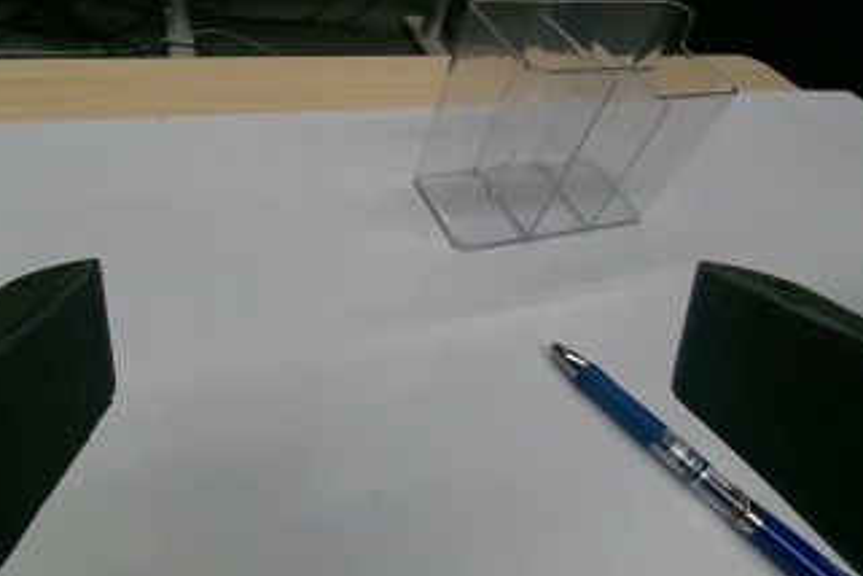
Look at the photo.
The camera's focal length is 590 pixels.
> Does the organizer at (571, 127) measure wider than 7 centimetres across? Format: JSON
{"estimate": true}
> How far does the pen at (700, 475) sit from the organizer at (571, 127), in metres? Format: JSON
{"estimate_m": 0.15}
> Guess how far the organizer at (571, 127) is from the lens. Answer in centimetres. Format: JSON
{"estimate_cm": 25}
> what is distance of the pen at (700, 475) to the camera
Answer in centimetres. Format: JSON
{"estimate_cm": 23}
